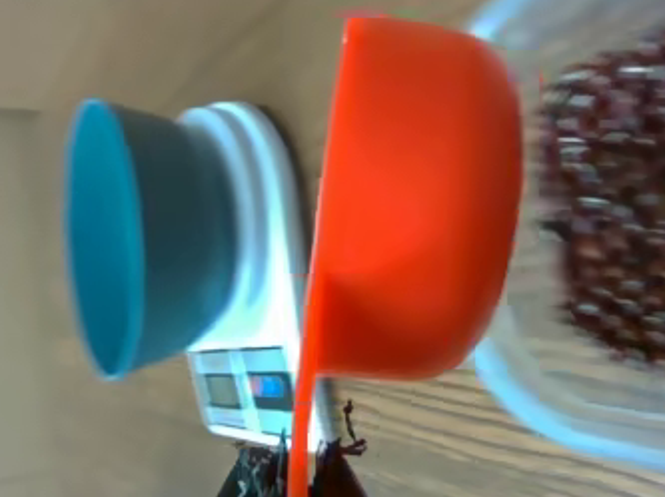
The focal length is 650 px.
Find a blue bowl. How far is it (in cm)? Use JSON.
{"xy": [148, 222], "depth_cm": 32.2}
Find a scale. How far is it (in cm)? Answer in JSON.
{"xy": [242, 356], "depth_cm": 41.8}
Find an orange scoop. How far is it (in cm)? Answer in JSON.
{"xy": [420, 182], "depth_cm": 9.5}
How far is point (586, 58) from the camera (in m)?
0.176
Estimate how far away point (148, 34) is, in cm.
60.1
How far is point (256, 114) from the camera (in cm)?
39.2
